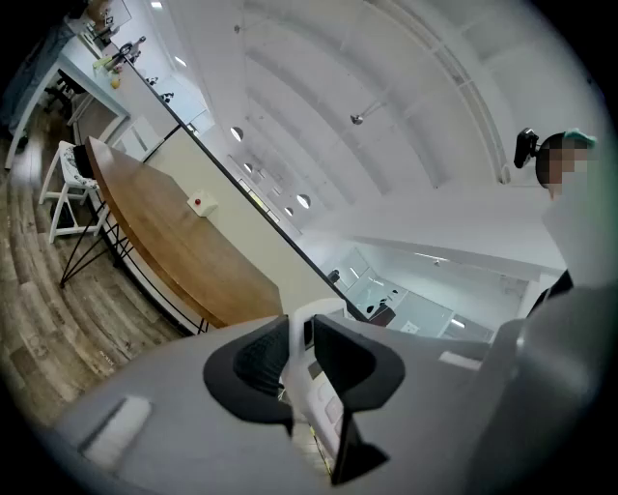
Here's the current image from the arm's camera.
1. Let me know the depth of the spot at (393, 326).
[A] 6.22 m
[B] 2.86 m
[C] 29.30 m
[D] 13.50 m
B
2. please estimate depth for the spot at (285, 160)
[A] 9.72 m
[B] 4.60 m
B
3. Please report the distance between the lens and the spot at (335, 136).
[A] 1.76 m
[B] 3.07 m
[C] 9.41 m
[D] 5.38 m
B
4. Say whether the spot at (435, 265) sits closer to the lens than the spot at (205, 223) does.
[A] No
[B] Yes
A
5. Who is nearer to the camera, the spot at (437, 239) or the spot at (306, 349)?
[A] the spot at (306, 349)
[B] the spot at (437, 239)
A
6. Let me check the distance from the spot at (306, 349) to the spot at (335, 136).
[A] 6.81 m
[B] 4.12 m
[C] 11.25 m
B
7. How far is the spot at (393, 326) located from the spot at (437, 239)?
[A] 3.79 m
[B] 2.40 m
B
